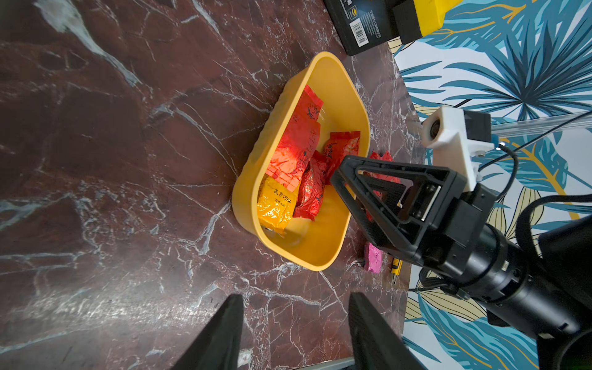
Relative to my fingertips, how far to the side is the storage box at (246, 205)? Report lengths in millimetres. Roughly is fine.
left 45
how far do I still have to push forward to be even with the storage box at (246, 205)
Report lengths in millimetres. Roughly is fine.
101
